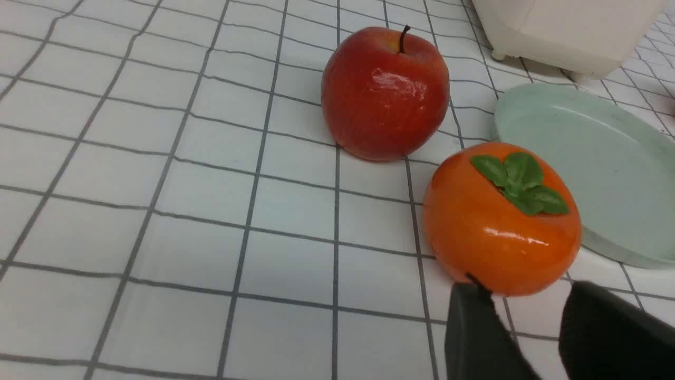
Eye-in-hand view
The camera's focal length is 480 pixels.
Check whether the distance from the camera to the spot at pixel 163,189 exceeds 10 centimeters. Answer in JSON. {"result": true}
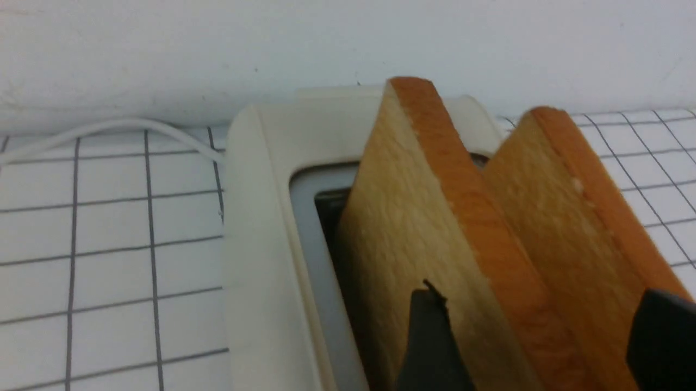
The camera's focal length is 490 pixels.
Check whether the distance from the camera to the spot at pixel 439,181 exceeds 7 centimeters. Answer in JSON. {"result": true}
